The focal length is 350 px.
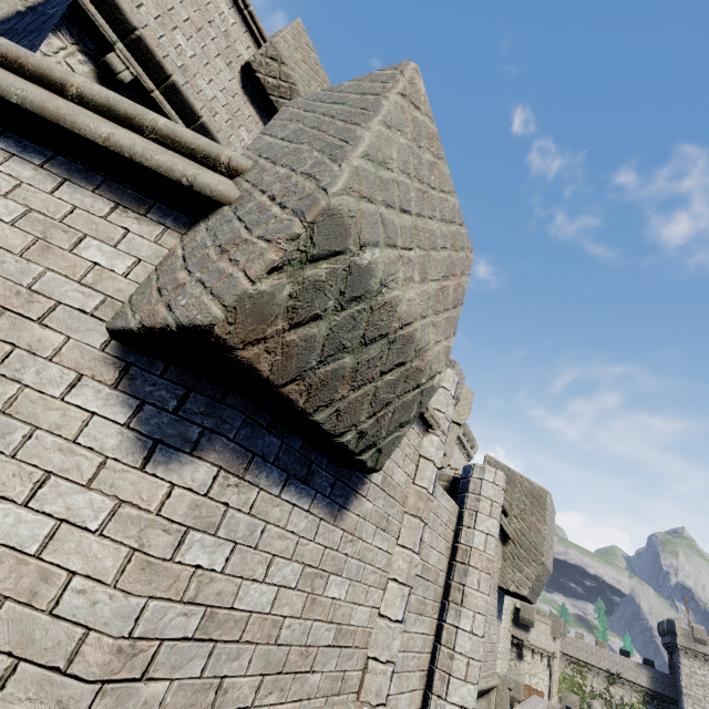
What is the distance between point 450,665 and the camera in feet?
14.5

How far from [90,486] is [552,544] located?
7.92 m

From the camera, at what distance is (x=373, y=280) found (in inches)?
60.7

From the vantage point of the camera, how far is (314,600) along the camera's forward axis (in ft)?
6.58

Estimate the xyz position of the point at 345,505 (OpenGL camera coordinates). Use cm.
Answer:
(-6, -96, -224)

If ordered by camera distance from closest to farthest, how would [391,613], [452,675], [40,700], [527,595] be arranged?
[40,700]
[391,613]
[452,675]
[527,595]

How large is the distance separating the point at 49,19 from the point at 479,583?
7.27 m

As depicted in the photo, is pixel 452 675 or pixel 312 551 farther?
pixel 452 675

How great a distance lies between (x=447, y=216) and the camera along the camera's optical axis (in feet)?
7.25

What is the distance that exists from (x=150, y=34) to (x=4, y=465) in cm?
661

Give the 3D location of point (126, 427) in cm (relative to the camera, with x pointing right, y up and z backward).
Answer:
(-92, -29, -143)

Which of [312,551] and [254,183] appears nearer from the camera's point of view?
[254,183]

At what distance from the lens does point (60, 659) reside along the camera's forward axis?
3.68 feet

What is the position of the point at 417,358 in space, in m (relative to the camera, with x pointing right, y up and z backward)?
(0.34, -0.02, -1.93)

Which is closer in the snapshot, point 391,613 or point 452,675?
point 391,613

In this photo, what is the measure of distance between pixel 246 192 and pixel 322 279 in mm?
779

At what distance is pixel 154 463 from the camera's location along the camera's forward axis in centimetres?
141

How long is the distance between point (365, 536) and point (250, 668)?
3.25 ft

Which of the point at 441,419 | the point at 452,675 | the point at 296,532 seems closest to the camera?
the point at 296,532

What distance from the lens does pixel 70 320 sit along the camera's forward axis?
5.06 feet

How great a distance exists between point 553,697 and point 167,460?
2097 inches

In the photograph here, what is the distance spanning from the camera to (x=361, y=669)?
2.42 m

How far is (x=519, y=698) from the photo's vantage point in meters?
30.1
